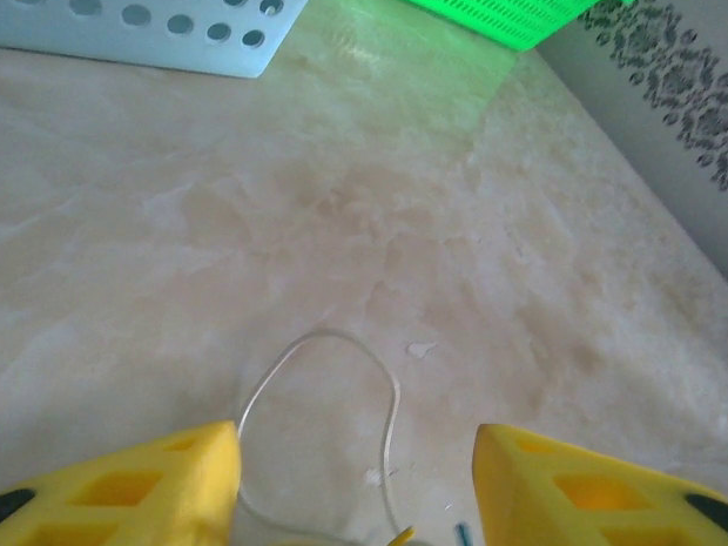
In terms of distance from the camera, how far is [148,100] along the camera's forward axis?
161 millimetres

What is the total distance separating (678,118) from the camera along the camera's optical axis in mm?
522

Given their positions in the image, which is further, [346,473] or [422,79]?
[422,79]

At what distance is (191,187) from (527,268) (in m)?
0.183

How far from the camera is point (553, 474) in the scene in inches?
2.79

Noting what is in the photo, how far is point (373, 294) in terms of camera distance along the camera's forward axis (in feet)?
0.587

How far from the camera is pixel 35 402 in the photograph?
0.329ft

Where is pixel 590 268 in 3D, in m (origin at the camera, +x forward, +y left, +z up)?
(0.305, -0.148, 0.003)

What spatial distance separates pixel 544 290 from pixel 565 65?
0.434m

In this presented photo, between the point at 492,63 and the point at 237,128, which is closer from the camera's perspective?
the point at 237,128

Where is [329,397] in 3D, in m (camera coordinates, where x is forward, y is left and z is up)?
(0.145, 0.011, -0.039)

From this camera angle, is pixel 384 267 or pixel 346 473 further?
pixel 384 267

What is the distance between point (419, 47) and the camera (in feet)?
1.067

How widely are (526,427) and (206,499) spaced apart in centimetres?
15.1

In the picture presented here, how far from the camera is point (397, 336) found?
0.175 metres

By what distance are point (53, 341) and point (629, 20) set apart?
0.627 m

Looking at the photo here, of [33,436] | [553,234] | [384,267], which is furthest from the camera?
[553,234]

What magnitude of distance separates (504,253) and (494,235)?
1.1cm

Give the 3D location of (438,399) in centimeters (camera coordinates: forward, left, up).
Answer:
(17.1, -2.8, -4.7)

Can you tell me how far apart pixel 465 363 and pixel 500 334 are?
0.034 meters

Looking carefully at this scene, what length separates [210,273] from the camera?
5.60 inches

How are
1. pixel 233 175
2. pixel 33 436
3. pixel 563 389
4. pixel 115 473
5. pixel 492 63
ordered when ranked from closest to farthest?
pixel 115 473, pixel 33 436, pixel 233 175, pixel 563 389, pixel 492 63

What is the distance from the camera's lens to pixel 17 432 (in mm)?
96
